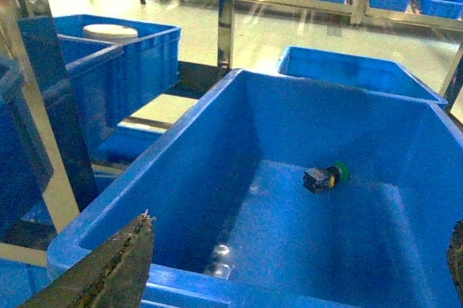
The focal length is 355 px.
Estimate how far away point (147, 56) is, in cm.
84.8
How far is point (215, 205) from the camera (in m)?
0.545
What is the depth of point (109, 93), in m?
0.662
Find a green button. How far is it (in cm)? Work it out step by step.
Position in the image: (325, 177)
Opposite edges: (324, 168), (328, 189)
Size in pixels = sqrt((328 - 324)^2 + (189 - 168)^2) = 21 px
True size: about 3.7 cm
Depth = focal length * true size / size in pixels = 355 * 3.7 / 21 = 62.5 cm
